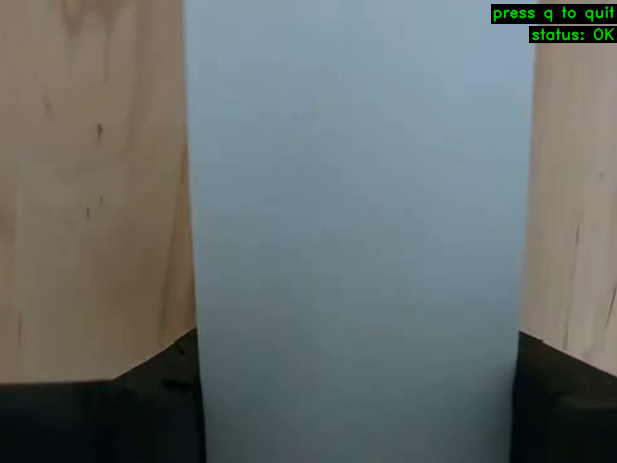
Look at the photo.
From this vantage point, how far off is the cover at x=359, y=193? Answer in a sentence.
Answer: The z-distance from the camera to the cover at x=359, y=193 is 6.0 cm.
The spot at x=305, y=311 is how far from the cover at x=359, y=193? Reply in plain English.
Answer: Straight-line distance, the cover at x=359, y=193 to the spot at x=305, y=311: 1.9 cm.
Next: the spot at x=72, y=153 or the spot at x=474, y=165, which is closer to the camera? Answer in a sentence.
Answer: Comparing the spot at x=72, y=153 and the spot at x=474, y=165, the smaller distance from the camera belongs to the spot at x=474, y=165.
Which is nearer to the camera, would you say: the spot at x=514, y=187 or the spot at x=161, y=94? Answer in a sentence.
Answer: From the camera's viewpoint, the closer of the spot at x=514, y=187 and the spot at x=161, y=94 is the spot at x=514, y=187.
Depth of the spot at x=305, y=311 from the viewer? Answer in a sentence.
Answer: Seen from the camera, the spot at x=305, y=311 lies at a depth of 6.2 cm.
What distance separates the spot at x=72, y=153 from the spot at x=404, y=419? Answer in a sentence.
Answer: Going straight from the spot at x=72, y=153 to the spot at x=404, y=419 covers 9.2 cm.
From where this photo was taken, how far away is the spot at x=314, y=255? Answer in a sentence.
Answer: From the look of it, the spot at x=314, y=255 is 6.0 cm from the camera.
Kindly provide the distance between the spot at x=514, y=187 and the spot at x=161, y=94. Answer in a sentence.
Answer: Between the spot at x=514, y=187 and the spot at x=161, y=94, the distance is 8.2 cm.
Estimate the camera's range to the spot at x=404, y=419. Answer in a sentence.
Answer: Seen from the camera, the spot at x=404, y=419 lies at a depth of 6.5 cm.
